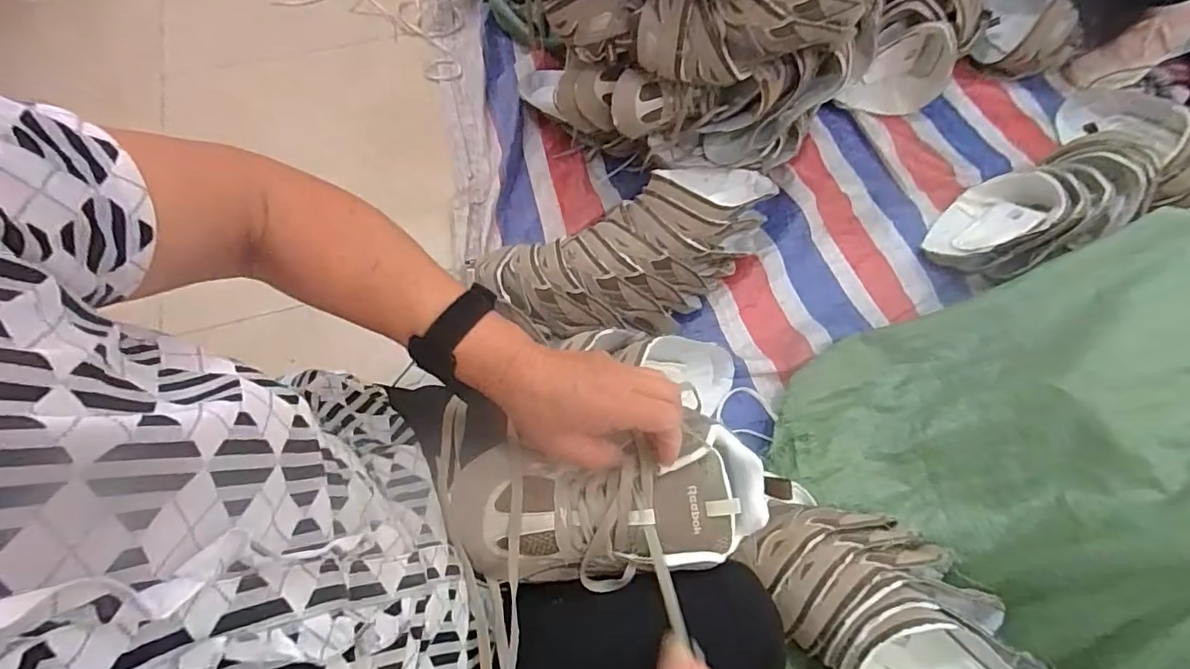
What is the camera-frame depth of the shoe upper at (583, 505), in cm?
41.2
